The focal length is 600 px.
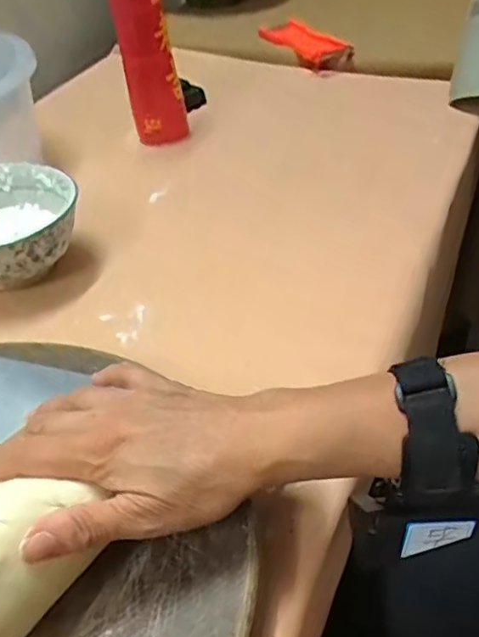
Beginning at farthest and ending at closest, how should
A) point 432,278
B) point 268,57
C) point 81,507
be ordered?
point 268,57
point 432,278
point 81,507

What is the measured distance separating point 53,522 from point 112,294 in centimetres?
31.3

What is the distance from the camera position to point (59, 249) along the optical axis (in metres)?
0.559

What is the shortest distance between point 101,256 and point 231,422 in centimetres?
35.2

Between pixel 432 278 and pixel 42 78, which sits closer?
pixel 432 278

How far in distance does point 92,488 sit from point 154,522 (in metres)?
0.036

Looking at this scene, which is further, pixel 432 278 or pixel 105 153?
pixel 105 153

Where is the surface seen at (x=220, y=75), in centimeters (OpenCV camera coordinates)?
(-1.9, -30.4, 85.9)

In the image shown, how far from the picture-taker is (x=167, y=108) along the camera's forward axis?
0.790 meters

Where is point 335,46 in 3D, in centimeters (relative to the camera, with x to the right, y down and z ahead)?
(13.9, -36.8, 90.8)

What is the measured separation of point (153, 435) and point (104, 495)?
0.036m

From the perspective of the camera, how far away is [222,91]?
874 millimetres

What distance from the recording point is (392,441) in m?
0.267

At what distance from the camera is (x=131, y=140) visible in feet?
2.787

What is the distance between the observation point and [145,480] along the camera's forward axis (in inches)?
10.55

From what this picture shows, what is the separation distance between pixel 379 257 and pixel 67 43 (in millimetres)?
678

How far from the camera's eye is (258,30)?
103.4 centimetres

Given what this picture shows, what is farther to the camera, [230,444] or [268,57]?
[268,57]

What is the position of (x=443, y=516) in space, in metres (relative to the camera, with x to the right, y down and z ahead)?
(0.107, 0.104, 0.295)

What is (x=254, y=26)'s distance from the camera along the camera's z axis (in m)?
1.032

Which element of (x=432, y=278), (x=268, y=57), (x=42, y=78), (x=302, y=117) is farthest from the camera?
(x=42, y=78)

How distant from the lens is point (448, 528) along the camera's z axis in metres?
0.294

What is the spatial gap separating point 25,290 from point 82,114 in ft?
1.189
